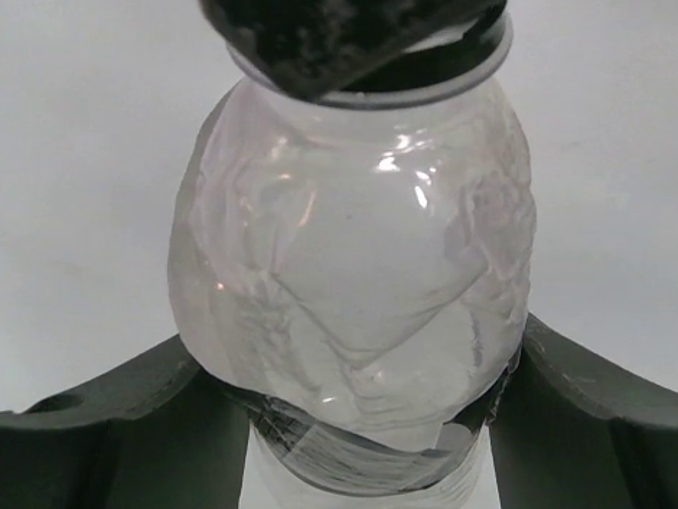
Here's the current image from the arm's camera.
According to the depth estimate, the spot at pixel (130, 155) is 0.364m from the camera.
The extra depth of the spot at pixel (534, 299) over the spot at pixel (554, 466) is 0.168m.
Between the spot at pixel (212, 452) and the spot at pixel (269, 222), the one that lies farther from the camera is the spot at pixel (212, 452).
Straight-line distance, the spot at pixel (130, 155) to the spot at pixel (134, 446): 0.326m.
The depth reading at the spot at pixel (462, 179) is 0.075m.
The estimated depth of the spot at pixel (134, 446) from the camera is 0.069m.
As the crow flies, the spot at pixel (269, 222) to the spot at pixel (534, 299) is 0.200m.
